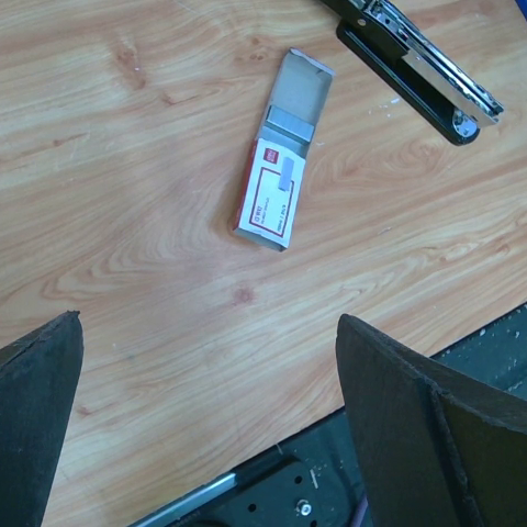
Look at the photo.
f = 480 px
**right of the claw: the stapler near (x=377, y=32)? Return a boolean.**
True

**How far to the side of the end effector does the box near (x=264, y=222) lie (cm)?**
Right 3.4 cm.

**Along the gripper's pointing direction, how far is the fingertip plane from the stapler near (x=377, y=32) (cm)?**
26.3 cm.

